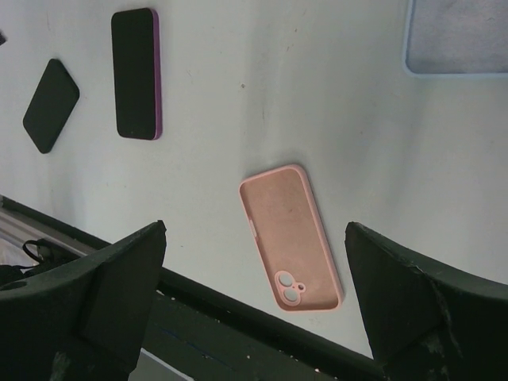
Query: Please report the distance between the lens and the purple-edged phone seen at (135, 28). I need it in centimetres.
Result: About 35.4 cm.
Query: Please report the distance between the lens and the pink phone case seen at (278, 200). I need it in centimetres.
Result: About 31.7 cm.
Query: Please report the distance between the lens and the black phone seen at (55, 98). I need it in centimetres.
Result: About 45.1 cm.
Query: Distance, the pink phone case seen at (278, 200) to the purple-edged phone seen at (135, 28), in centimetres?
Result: 25.8 cm or so.
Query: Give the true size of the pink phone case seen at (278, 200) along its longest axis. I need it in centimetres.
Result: I'd say 15.2 cm.
